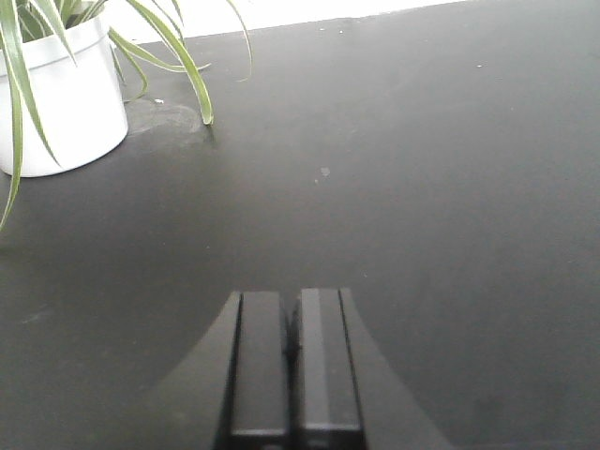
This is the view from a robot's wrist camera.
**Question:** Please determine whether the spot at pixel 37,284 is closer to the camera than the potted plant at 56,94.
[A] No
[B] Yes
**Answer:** B

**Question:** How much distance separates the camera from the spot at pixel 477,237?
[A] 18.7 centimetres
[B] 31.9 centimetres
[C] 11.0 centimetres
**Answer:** B

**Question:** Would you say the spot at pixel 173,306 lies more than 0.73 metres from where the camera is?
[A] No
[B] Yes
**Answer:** A

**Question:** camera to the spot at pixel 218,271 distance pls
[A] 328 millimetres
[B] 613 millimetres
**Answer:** A

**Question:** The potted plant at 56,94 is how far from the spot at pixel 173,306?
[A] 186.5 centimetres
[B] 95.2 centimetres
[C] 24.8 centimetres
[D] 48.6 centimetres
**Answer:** C

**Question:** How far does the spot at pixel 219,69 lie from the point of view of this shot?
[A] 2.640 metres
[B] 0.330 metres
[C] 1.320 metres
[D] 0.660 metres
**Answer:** D

